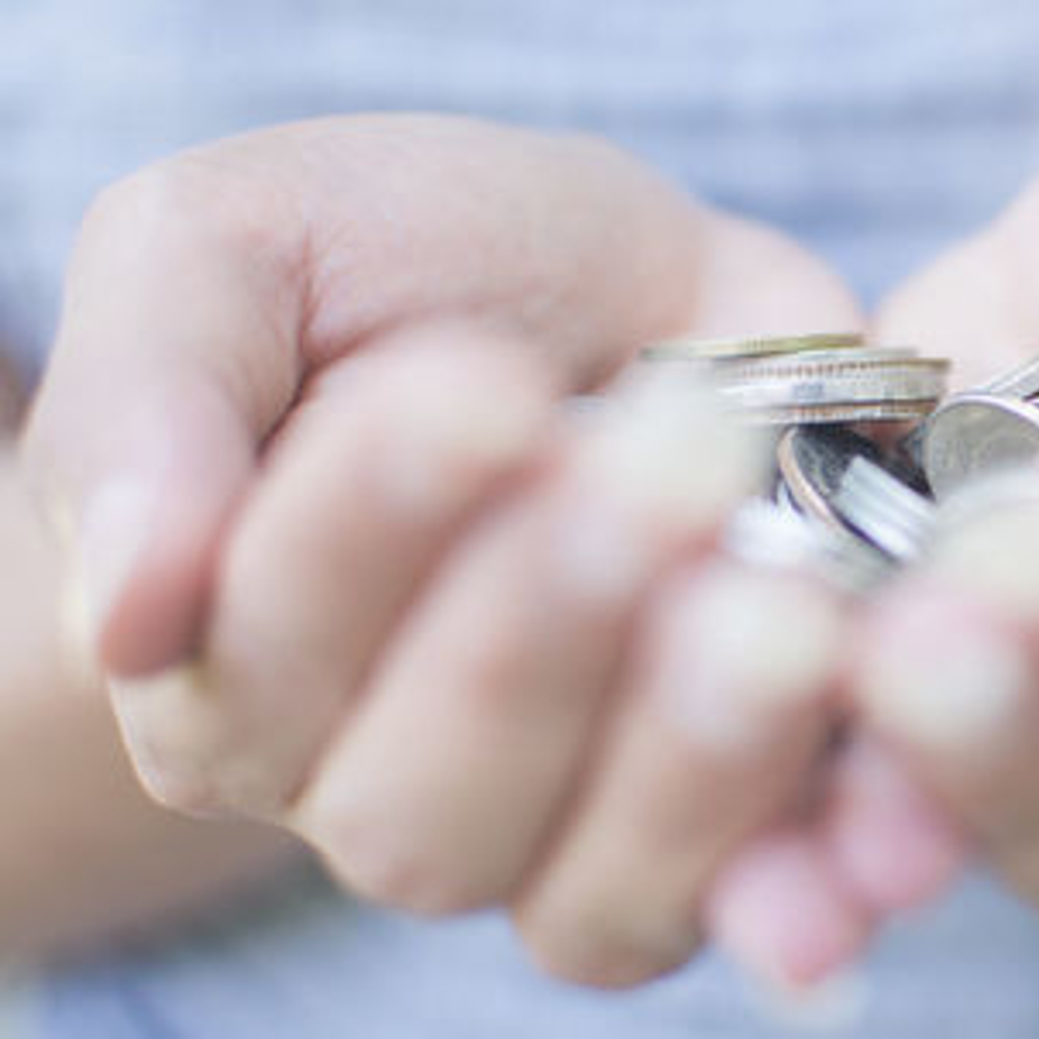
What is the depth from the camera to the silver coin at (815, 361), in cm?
39.9
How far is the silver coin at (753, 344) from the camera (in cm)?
40.6
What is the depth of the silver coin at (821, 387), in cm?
39.7
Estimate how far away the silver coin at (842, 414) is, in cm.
39.8
